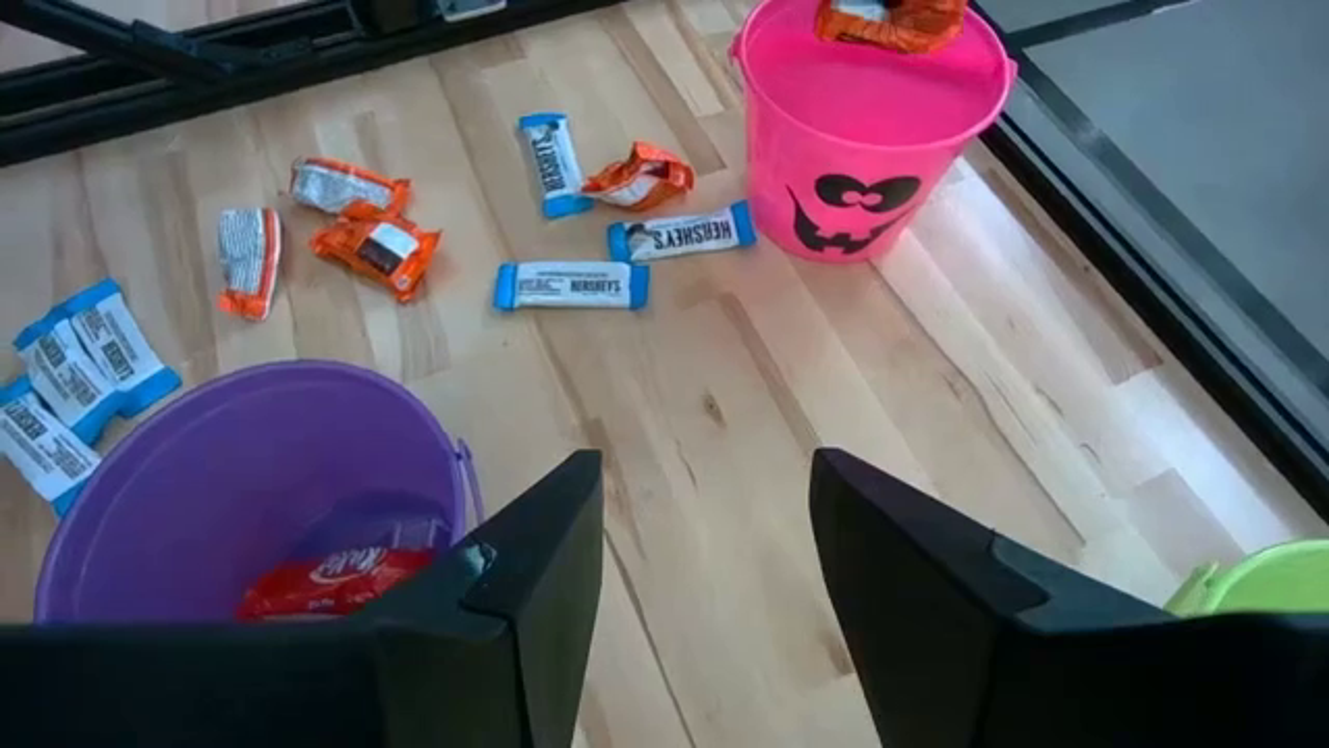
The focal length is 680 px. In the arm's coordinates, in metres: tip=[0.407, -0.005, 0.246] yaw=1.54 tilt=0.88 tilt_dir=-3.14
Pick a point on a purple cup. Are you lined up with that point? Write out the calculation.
Purple cup: at (125, 468)
Where the gripper would land if it went straight down: (706, 668)
Offset right in the picture ≈ -0.223 m
Offset up in the picture ≈ 0.056 m
Picture right, in the arm's axes = (cos(yaw), sin(yaw)) = (cos(1.54), sin(1.54)) = (0.031, 1.000)
Picture up, in the arm's axes = (-sin(yaw), cos(yaw)) = (-1.000, 0.031)
Move = offset right × picture right + offset up × picture up = -0.223 × (0.031, 1.000) + 0.056 × (-1.000, 0.031) = (-0.063, -0.221) m
New position = tip + move = (0.407, -0.005) + (-0.063, -0.221) = (0.344, -0.226) m
Distance to move = √((-0.063)² + (-0.221)²) = 0.230 m
Lined up (within 0.02 m)? 0.230 ≥ 0.02, so no
